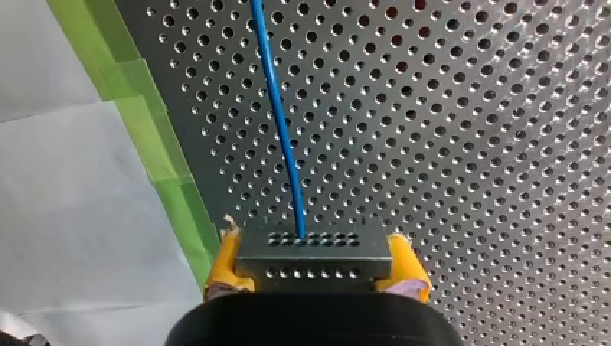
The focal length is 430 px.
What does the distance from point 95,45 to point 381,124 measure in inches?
9.29

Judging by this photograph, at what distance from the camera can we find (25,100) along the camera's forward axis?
37.6 cm

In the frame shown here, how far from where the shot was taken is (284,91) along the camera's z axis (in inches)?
13.80

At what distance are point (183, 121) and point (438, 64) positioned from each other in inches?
8.39

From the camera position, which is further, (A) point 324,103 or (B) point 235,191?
(B) point 235,191

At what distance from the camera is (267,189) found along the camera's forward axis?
0.404 meters

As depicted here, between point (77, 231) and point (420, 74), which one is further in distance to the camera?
point (77, 231)

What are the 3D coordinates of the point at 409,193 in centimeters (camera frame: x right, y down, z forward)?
(9.3, 0.8, 39.1)

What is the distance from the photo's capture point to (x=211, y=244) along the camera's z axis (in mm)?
441

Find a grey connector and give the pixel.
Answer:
[313, 253]

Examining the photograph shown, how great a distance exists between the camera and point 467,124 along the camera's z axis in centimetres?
35.6

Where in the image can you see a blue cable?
[278,108]

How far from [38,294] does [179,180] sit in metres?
0.283

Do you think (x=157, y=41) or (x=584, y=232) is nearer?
(x=157, y=41)

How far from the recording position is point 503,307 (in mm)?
453

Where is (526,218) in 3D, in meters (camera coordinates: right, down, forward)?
(0.199, 0.030, 0.395)

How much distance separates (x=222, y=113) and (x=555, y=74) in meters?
0.261

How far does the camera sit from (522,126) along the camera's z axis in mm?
350

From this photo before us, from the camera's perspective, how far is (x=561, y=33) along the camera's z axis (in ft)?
1.026

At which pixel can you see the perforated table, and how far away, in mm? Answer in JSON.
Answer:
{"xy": [467, 144], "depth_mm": 367}
